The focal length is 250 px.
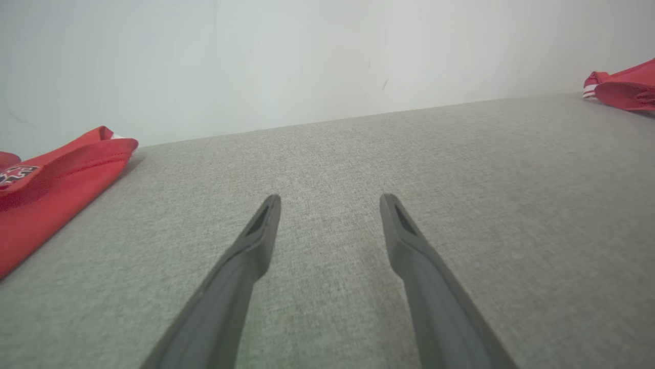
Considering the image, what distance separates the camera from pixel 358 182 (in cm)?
16.5

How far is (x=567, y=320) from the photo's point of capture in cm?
8.9

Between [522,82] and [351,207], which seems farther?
[522,82]

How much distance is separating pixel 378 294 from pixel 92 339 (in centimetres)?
11.4

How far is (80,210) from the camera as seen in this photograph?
15.9 cm

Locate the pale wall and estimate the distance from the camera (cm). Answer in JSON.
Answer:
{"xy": [307, 61], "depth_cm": 40.5}

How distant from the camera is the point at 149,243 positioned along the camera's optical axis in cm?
13.2

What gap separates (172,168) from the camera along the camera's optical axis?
0.203 metres

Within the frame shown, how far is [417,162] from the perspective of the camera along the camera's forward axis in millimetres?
184

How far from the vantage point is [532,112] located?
0.905ft

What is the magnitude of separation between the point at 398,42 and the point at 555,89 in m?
0.448

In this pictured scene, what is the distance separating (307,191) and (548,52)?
2.191 feet

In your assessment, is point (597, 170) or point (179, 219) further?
point (597, 170)

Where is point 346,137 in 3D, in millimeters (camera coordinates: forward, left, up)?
(236, -20, 38)

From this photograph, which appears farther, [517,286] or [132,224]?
[132,224]

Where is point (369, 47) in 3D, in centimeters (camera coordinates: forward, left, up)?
(41.8, -7.3, 22.0)

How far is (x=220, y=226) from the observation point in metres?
0.138

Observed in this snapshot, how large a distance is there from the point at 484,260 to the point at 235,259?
0.351 ft
